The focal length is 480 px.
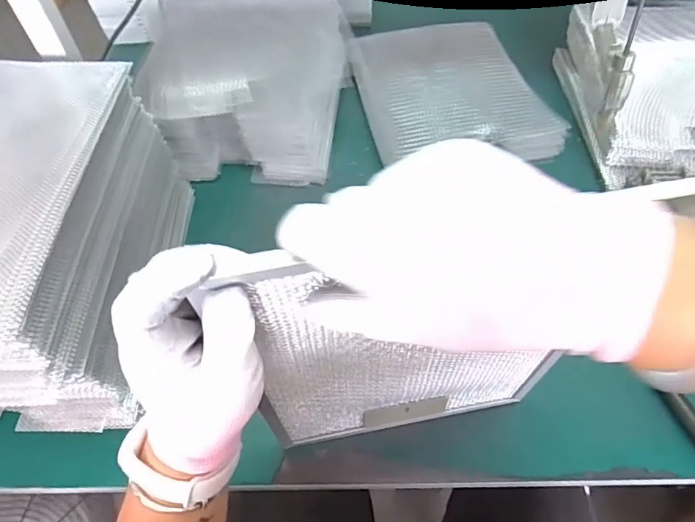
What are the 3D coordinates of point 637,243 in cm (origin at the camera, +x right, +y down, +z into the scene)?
(10.9, -0.7, 18.0)

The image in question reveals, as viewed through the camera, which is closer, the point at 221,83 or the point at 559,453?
the point at 559,453

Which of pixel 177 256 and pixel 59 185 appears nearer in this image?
pixel 177 256

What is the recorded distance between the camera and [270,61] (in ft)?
2.14

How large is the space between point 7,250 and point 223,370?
0.25 meters

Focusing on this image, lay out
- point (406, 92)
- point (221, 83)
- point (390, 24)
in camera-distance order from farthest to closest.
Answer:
point (390, 24), point (406, 92), point (221, 83)

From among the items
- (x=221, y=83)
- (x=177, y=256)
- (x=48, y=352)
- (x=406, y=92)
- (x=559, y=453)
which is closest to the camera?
(x=177, y=256)

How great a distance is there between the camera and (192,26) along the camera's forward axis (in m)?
0.63

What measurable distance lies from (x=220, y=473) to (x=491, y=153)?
23.9 cm

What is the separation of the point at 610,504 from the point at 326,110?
3.491 ft

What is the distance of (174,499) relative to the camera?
27.8cm

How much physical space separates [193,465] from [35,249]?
0.23 m

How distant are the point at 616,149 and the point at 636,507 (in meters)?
0.85

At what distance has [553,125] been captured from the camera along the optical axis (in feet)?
2.30

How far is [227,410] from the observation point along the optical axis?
0.26m

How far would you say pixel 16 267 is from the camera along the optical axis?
368 millimetres

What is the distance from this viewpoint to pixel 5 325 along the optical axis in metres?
0.34

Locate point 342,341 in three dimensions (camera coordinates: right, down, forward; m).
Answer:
(-0.004, 0.065, 0.391)

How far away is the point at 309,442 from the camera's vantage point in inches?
19.17

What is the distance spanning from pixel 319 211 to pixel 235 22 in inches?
21.34

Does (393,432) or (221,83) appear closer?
(393,432)

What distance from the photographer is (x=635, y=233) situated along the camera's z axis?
0.596 ft

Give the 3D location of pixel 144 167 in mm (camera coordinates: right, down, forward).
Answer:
(-240, -111, 569)
